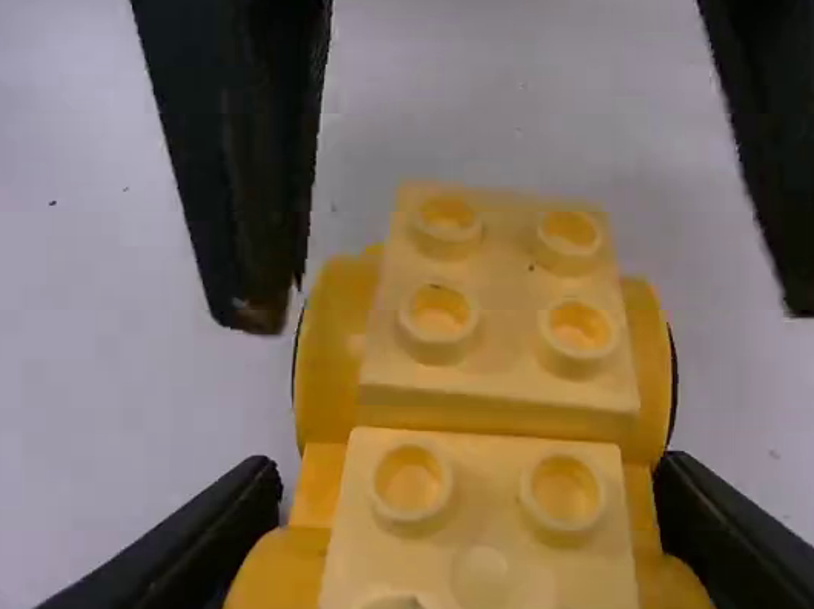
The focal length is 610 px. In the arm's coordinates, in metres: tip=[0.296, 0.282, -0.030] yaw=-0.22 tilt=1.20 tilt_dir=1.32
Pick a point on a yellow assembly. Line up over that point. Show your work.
Yellow assembly: at (498, 307)
Where the gripper would land: (470, 488)
Error right in the picture ≈ 0.002 m
Error up in the picture ≈ 0.009 m
Picture right, in the arm's axes = (cos(yaw), sin(yaw)) = (cos(-0.22), sin(-0.22)) = (0.976, -0.218)
Picture up, in the arm's axes = (-sin(yaw), cos(yaw)) = (0.218, 0.976)
Move = error right · picture right + error up · picture up = 0.002 · (0.976, -0.218) + 0.009 · (0.218, 0.976) = (0.004, 0.008) m
Target = tip + move = (0.296, 0.282) + (0.004, 0.008) = (0.300, 0.290) m
Length of the move = √(0.004² + 0.008²) = 0.009 m
Lined up before the move (within 0.02 m)? 0.009 < 0.02, so yes
